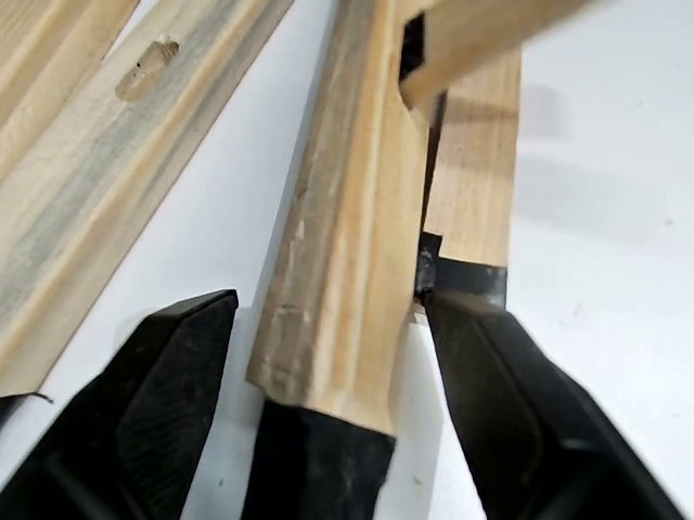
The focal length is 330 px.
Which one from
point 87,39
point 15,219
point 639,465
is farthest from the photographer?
point 87,39

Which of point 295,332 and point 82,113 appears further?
point 82,113

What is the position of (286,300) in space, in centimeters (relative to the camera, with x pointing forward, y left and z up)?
(7.7, 1.3, -0.5)

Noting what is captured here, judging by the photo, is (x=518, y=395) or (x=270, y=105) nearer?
(x=518, y=395)

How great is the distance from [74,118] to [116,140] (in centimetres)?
2.5

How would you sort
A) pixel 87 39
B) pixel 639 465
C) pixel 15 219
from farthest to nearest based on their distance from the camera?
pixel 87 39, pixel 15 219, pixel 639 465

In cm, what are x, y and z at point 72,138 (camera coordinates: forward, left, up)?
(11.9, 9.8, 5.1)

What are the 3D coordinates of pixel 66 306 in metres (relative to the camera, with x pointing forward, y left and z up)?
(0.105, 0.088, -0.009)

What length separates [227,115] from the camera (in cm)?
14.4

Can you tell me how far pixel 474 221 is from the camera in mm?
107

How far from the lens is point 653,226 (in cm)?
11.9

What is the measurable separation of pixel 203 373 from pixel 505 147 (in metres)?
0.120

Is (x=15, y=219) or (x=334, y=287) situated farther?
(x=15, y=219)

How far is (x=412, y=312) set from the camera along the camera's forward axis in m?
0.093

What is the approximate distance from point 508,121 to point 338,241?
89mm

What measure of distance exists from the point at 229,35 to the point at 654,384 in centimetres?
19.8

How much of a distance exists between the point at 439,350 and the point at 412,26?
10.2 cm

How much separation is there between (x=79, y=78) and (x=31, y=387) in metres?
0.142

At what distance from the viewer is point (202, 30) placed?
135mm

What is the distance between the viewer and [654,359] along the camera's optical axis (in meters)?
0.104

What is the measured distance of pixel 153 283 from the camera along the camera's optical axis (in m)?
0.118

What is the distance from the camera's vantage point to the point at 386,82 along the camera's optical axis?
0.096 meters

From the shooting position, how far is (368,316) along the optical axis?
75mm
